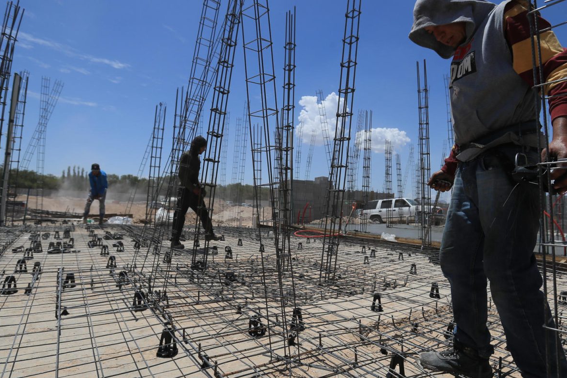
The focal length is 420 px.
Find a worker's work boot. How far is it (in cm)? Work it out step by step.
Location: (458, 362)
Edges: (419, 356), (491, 368)
Size in the image = sqrt((491 - 419)^2 + (368 - 356)^2) = 73 px
True size ≈ 29.1 cm
Distance = focal length * true size / size in the image = 420 * 29.1 / 73 = 167.4 cm
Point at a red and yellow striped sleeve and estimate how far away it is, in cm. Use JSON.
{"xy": [551, 62], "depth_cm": 146.6}
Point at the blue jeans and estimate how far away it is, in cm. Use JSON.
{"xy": [500, 263], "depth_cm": 155.4}
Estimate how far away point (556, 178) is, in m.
1.39
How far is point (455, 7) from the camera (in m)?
1.71
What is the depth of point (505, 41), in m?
1.59
